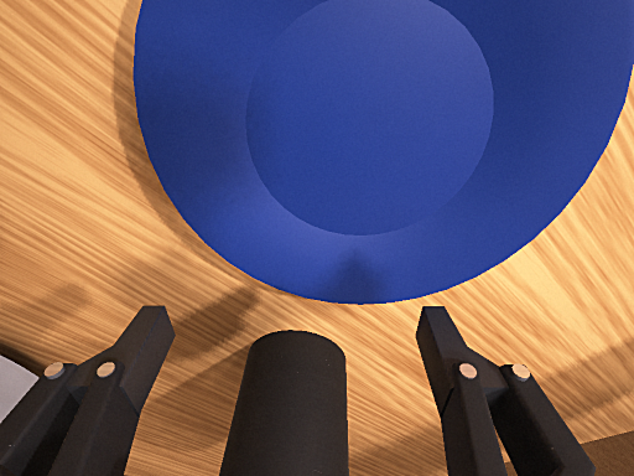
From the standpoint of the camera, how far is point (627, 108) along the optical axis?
0.151 m

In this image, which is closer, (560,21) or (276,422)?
(560,21)

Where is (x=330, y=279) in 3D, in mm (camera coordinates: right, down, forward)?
(8, 26, 206)

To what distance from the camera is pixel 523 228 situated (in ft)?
0.568

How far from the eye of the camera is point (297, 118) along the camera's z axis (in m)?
0.157

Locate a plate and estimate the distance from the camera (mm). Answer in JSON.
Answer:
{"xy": [377, 130], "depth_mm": 159}

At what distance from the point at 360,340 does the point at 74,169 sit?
224mm

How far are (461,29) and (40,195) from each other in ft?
0.780

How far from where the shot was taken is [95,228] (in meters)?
0.209

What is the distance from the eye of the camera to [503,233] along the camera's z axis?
17.7cm

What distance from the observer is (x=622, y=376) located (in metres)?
0.279

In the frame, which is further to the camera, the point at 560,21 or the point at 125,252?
the point at 125,252

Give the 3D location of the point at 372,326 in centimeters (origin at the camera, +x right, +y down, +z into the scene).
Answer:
(4.3, 6.8, 25.5)

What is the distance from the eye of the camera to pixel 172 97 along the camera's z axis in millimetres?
143

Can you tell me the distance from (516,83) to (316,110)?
8.7 centimetres

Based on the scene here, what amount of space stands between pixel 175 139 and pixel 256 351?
6.80 inches

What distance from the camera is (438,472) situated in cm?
42.9

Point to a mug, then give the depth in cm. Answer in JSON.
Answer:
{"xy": [290, 409], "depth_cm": 21.3}

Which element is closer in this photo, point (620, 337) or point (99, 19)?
point (99, 19)
